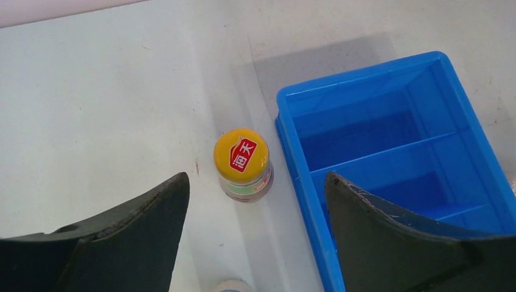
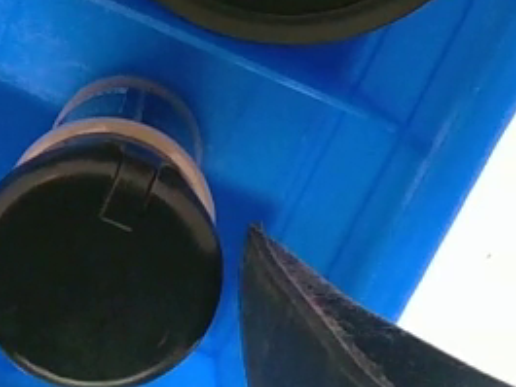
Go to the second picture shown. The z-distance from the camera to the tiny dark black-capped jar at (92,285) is 130 millimetres.
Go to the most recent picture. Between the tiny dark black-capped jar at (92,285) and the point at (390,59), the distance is 95 millimetres.
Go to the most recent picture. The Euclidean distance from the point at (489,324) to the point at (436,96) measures 117 millimetres.
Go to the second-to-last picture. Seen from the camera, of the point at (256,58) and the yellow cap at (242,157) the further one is the point at (256,58).
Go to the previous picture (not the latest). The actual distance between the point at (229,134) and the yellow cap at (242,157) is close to 16 millimetres.
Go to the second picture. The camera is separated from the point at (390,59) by 194 millimetres.
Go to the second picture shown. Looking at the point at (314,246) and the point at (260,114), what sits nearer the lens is the point at (314,246).
